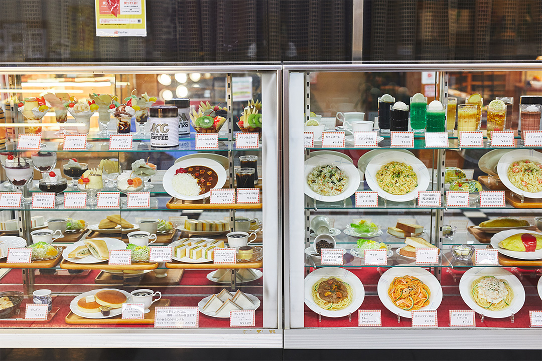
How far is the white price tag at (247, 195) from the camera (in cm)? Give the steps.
Edge pixels: (236, 195), (259, 195)
Real span ≈ 13.6 cm
Apparent span = 259 - 236 = 23 px
Focal length ≈ 430 px
Depth = focal length × real span / apparent span = 430 × 13.6 / 23 = 254.3 cm
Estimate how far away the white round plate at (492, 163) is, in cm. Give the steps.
Edge pixels: (504, 149), (488, 174)
Real span ≈ 19.2 cm
Apparent span = √((504 - 488)² + (174 - 149)²) = 30 px
Depth = focal length × real span / apparent span = 430 × 19.2 / 30 = 275.2 cm
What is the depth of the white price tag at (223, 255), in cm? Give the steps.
Edge pixels: (213, 255), (235, 255)
Real span ≈ 13.4 cm
Apparent span = 235 - 213 = 22 px
Depth = focal length × real span / apparent span = 430 × 13.4 / 22 = 261.9 cm
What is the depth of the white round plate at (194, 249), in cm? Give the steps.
Edge pixels: (169, 244), (220, 244)
Real span ≈ 31.9 cm
Apparent span = 220 - 169 = 51 px
Depth = focal length × real span / apparent span = 430 × 31.9 / 51 = 269.0 cm
